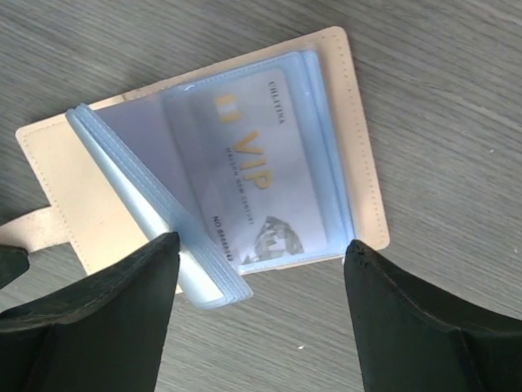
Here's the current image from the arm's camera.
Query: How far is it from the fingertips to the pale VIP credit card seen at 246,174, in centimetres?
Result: 4.6
